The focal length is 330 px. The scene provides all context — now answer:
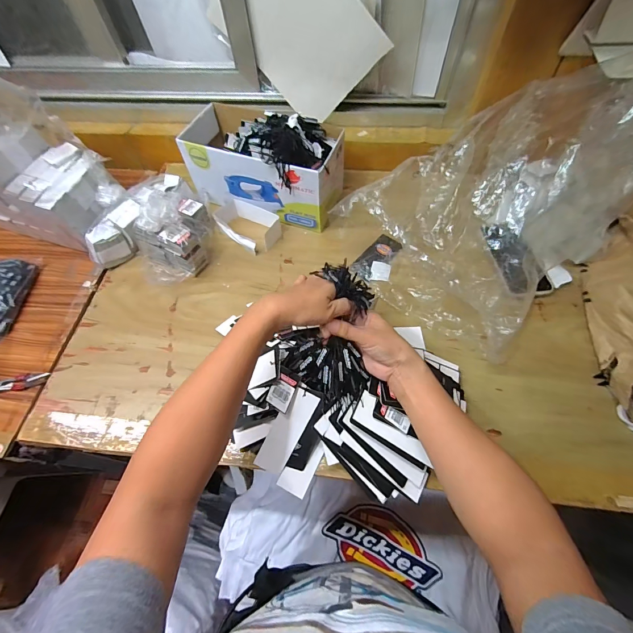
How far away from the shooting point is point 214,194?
2.160 feet

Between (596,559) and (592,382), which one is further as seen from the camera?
(596,559)

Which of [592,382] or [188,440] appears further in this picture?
[592,382]

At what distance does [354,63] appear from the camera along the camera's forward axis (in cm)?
57.3

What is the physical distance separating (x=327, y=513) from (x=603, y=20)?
87.8 centimetres

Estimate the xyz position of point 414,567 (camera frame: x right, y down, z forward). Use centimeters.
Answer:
(18.4, 47.2, 62.3)

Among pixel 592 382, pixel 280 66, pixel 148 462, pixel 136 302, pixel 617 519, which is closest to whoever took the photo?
pixel 148 462

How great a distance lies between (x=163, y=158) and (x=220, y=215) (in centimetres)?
29.1

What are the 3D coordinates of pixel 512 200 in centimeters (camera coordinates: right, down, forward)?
(23.0, -13.6, 38.9)

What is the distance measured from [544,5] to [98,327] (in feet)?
2.748

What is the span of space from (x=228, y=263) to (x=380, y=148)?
15.29 inches

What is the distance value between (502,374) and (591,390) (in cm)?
12.0

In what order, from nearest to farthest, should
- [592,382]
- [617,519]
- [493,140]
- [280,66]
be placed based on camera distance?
[493,140]
[592,382]
[280,66]
[617,519]

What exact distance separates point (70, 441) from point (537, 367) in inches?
26.56

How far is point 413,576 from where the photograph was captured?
24.33 inches

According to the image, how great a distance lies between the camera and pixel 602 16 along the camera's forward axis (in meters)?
0.433

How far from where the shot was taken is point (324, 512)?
65.0 cm

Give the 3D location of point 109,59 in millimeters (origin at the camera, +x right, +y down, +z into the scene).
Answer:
(-421, -524, 676)

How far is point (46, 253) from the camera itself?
2.113 feet

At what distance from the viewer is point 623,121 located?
0.421m

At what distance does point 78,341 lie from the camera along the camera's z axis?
541 mm

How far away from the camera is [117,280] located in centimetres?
59.8

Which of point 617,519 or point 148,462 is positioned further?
point 617,519
